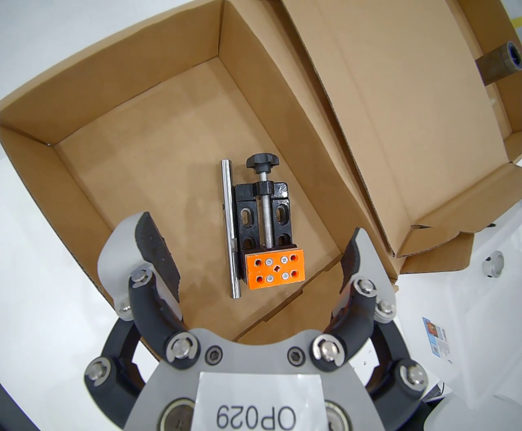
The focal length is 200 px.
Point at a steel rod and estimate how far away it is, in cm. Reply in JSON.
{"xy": [228, 228], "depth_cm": 20.8}
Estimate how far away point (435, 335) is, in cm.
23.4
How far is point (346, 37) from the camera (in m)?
0.20
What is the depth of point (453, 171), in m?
0.23
